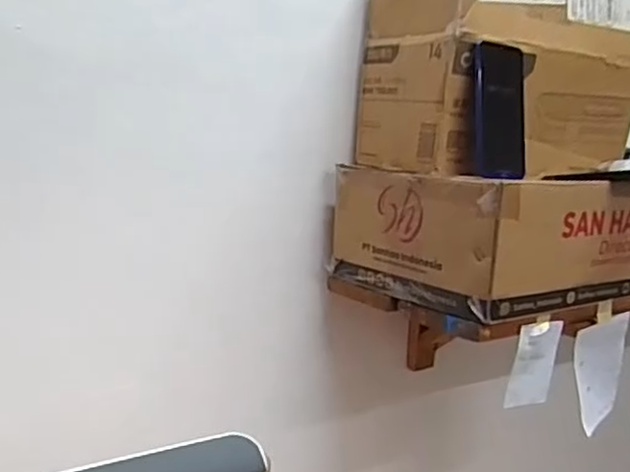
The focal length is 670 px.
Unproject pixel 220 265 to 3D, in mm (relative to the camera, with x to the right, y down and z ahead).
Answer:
(-131, 42, 925)

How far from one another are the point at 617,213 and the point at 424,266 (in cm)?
25.0

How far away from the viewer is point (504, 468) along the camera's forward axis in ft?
4.45

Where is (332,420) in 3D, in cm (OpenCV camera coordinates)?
(2.9, 31.1, 109.4)

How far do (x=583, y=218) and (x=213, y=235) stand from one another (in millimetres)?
467

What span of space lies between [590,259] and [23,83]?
681mm

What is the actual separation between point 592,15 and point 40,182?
0.73m

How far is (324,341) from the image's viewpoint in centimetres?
101.6

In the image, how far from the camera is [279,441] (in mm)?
1026

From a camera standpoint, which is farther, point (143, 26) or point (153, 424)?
point (153, 424)

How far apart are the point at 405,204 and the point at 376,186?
2.15 inches

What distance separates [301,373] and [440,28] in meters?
0.53

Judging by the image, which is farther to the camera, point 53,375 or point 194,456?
point 53,375

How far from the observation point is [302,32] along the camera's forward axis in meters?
0.87

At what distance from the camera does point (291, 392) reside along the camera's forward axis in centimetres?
101.9

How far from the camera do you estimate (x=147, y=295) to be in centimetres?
90.3

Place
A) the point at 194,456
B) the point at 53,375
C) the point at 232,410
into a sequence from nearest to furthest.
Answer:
the point at 194,456, the point at 53,375, the point at 232,410

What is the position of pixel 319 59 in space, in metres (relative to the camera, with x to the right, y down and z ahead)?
(0.006, -0.228, 0.904)

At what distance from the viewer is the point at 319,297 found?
38.49 inches

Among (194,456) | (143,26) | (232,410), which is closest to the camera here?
(194,456)

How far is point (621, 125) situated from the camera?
96.6cm

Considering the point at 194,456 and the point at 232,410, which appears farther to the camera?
the point at 232,410

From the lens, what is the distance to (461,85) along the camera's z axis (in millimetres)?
796
